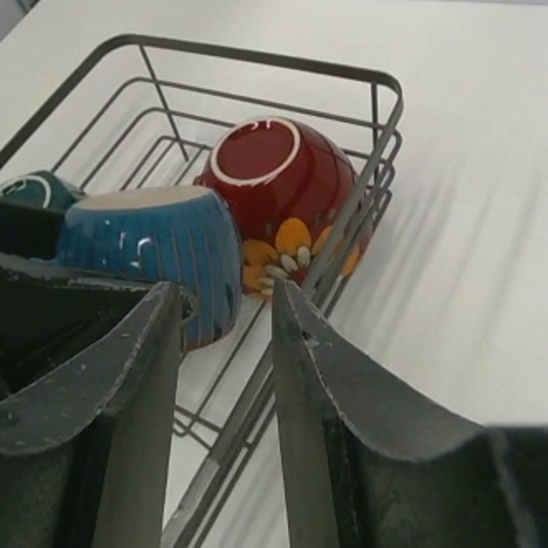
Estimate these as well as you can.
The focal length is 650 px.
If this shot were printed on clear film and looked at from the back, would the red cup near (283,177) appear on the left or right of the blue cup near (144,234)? left
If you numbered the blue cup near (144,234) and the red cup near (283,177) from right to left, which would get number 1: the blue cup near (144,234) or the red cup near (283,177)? the red cup
